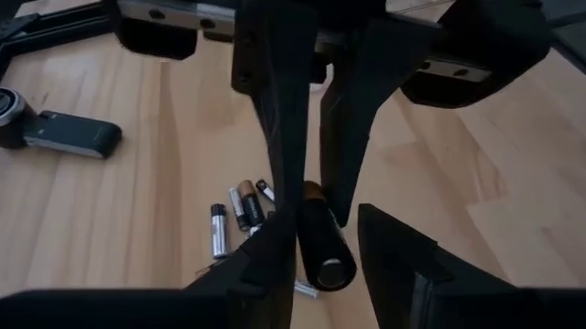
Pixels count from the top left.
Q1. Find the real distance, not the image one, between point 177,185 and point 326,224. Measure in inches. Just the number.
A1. 10.4

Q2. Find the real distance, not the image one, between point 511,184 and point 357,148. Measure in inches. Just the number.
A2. 9.3

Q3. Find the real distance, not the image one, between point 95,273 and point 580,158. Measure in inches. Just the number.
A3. 17.6

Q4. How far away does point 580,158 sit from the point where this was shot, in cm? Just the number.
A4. 29.0

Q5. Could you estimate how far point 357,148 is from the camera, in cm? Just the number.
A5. 12.0

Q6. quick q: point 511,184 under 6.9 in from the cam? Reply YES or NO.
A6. NO

